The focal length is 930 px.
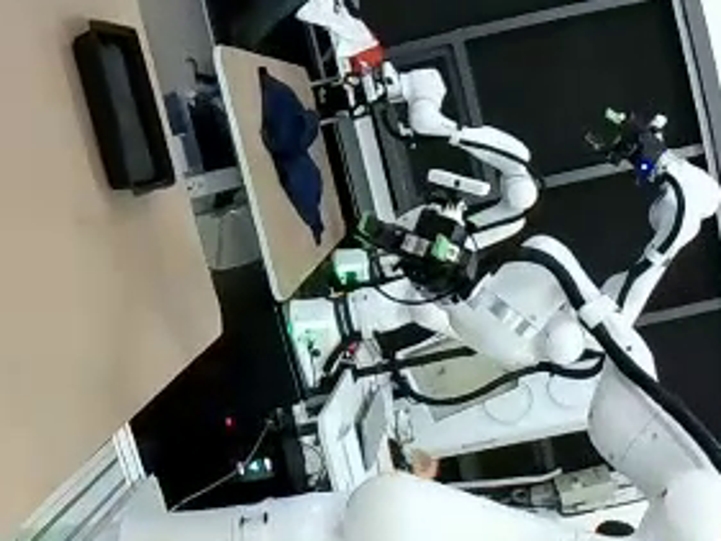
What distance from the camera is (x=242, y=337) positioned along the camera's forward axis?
6.728 ft

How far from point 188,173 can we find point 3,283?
5.217 feet

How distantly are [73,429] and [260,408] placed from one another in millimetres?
1311

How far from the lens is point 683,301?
4846 mm

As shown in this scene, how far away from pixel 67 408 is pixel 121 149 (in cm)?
30.3

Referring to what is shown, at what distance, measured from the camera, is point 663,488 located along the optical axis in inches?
39.78

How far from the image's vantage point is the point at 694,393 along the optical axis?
4947 mm

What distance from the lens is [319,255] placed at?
8.405 feet

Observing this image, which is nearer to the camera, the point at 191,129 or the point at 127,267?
the point at 127,267

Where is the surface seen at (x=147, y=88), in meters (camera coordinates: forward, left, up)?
(1.025, 0.241, 0.208)

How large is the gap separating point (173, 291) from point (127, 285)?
12.5 centimetres

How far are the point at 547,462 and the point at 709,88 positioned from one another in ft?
7.062

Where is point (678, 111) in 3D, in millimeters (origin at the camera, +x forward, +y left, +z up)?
(4654, -1666, 848)

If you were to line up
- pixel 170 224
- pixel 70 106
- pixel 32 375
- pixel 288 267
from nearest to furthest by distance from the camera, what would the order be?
pixel 32 375 < pixel 70 106 < pixel 170 224 < pixel 288 267

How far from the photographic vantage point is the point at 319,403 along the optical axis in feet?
7.116

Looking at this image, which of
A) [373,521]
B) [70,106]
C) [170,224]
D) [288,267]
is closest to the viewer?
[70,106]

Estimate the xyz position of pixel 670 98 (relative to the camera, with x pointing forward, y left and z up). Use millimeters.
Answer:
(4642, -1620, 913)

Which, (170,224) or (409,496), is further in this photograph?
(170,224)

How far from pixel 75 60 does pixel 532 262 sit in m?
0.609

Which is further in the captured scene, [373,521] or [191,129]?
[191,129]

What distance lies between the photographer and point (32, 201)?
2.489 feet

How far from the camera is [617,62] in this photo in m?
4.636

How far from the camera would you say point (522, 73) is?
4702mm
